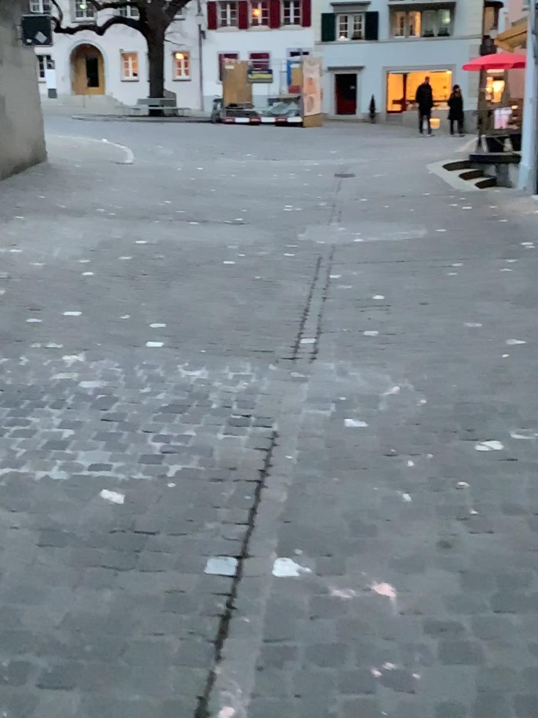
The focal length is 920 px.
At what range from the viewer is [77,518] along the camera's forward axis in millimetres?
3015

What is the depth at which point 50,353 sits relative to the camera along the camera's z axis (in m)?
4.82

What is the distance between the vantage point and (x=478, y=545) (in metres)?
2.78

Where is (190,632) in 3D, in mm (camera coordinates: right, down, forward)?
(-200, 692, 2423)

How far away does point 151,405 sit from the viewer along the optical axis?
4.07 m

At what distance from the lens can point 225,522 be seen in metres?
3.00

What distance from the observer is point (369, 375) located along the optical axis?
4453 mm

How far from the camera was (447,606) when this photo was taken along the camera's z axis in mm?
2477

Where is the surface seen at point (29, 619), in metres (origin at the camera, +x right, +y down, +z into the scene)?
(-0.62, 0.67, 2.46)

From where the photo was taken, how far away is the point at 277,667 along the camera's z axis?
228cm

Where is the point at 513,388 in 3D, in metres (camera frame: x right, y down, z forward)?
(1.08, 0.13, 4.14)

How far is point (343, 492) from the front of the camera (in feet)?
10.5
